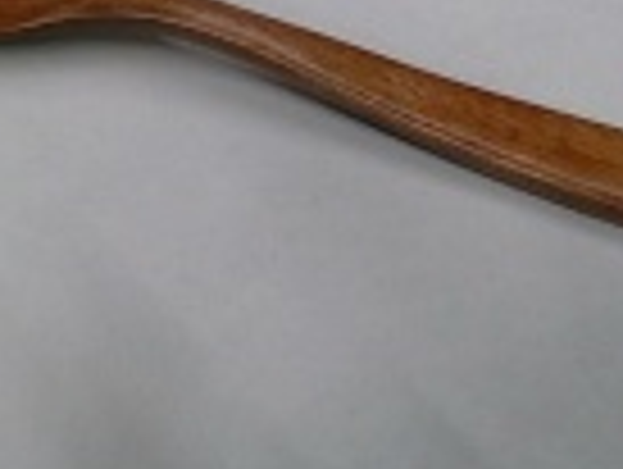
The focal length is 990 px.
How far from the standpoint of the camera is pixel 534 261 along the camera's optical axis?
15.0 cm

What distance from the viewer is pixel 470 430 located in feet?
0.446

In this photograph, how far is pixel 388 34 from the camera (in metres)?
0.176

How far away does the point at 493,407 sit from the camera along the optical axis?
0.138 meters

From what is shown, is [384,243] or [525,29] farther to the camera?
[525,29]

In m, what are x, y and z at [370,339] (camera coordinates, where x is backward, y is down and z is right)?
(-0.144, 0.015, 0.008)

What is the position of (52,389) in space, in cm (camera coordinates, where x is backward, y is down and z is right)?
(-13.9, 2.2, -3.7)

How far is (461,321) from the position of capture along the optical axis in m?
0.145

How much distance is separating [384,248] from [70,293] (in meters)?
0.048

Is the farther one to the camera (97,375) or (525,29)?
(525,29)

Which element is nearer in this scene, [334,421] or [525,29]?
[334,421]

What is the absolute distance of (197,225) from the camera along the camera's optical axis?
15.4cm

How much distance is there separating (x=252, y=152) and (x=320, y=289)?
0.028 m

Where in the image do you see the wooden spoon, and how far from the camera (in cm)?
(175, 11), 16.5 cm

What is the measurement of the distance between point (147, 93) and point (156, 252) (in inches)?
1.28

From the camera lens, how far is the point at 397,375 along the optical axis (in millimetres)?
140

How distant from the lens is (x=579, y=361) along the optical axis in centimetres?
14.1
